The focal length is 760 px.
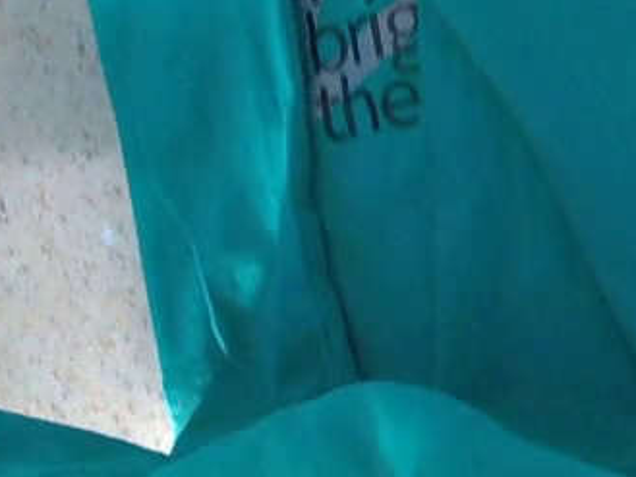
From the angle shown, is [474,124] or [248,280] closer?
[474,124]

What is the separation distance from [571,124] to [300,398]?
12.5cm

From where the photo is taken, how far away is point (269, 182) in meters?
0.25

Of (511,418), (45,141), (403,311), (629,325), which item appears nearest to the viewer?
(629,325)

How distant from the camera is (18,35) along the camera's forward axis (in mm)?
316

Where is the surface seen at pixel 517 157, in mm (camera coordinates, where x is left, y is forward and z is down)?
(-54, 200, -22)

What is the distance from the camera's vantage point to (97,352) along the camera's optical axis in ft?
1.06

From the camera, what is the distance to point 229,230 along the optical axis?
0.26m

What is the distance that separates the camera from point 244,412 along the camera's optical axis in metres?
0.27

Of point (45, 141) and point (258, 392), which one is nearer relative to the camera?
point (258, 392)

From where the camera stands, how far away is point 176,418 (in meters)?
0.29

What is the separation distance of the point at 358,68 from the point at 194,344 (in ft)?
0.38

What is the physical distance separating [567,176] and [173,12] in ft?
0.46

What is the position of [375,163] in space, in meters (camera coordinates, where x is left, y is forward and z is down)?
(-0.018, 0.228, -0.023)

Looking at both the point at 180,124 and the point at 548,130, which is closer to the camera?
the point at 548,130

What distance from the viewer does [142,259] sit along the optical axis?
0.933 feet

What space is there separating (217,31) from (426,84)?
0.07 metres

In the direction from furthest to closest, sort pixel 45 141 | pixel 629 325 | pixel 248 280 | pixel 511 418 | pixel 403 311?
pixel 45 141 → pixel 248 280 → pixel 403 311 → pixel 511 418 → pixel 629 325

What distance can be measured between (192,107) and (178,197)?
0.03 m

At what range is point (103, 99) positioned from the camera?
295mm

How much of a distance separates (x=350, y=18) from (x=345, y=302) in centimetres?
8.7

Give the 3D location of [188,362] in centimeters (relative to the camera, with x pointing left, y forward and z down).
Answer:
(4.6, 28.0, 4.5)

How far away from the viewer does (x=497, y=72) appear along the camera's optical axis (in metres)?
0.19
